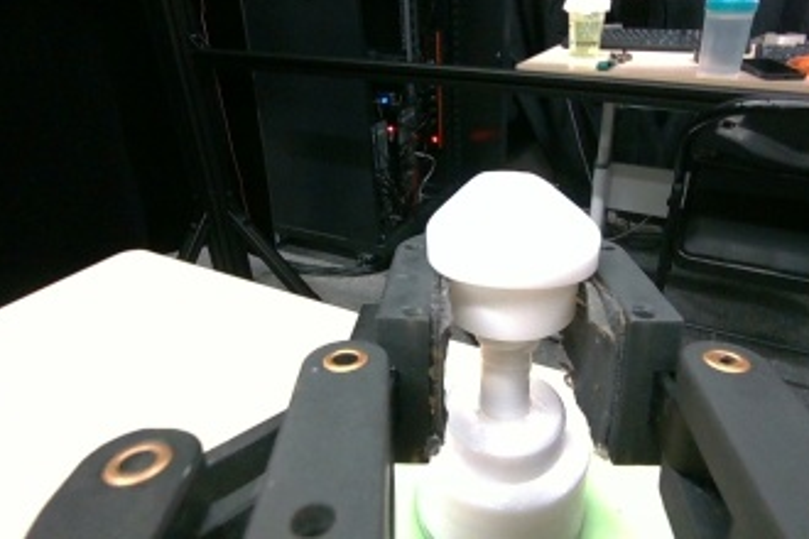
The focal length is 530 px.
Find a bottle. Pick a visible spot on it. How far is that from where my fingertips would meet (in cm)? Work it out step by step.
Where the fingertips would meet: pixel (502, 275), depth ≈ 11.2 cm
Bottle: pixel (734, 3), depth ≈ 93.8 cm
Ahead = object depth - fingertip depth = 93.8 - 11.2 = 82.6 cm
Right of the fingertips ≈ 47.8 cm
Down from the fingertips ≈ -43.4 cm
Total distance = sqrt(ahead^2 + right^2 + down^2) = sqrt(82.6^2 + 47.8^2 + (-43.4)^2) = 104.8 cm
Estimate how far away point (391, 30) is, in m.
1.982
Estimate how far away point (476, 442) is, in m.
0.103
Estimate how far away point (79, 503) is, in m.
0.050
